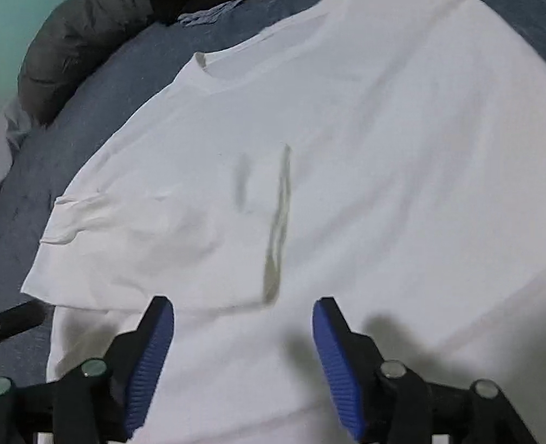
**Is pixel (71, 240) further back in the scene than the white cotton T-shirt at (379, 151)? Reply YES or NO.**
YES

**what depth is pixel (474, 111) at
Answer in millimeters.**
162 millimeters

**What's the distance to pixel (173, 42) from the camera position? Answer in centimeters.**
52.0 centimeters

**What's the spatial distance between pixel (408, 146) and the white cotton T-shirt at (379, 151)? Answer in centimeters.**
1.8 centimeters

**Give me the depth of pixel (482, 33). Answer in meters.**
0.178 meters

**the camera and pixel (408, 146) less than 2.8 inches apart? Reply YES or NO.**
NO

